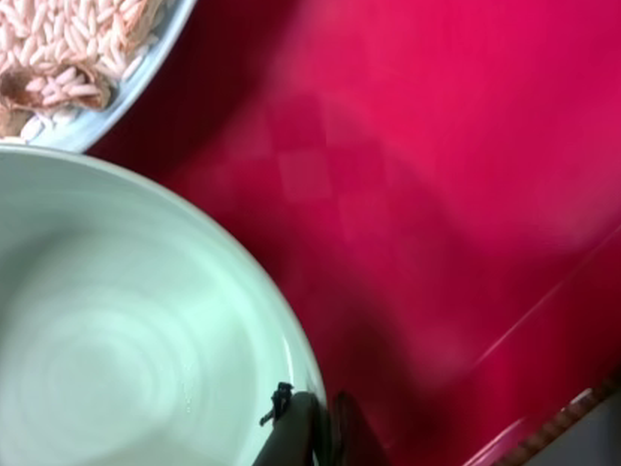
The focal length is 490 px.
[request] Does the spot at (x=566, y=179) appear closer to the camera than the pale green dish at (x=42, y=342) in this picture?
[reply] yes
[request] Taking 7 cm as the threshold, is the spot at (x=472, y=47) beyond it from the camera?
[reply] yes
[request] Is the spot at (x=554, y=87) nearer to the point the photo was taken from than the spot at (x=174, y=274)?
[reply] yes
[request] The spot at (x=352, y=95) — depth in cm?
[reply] I'd say 11.1 cm.
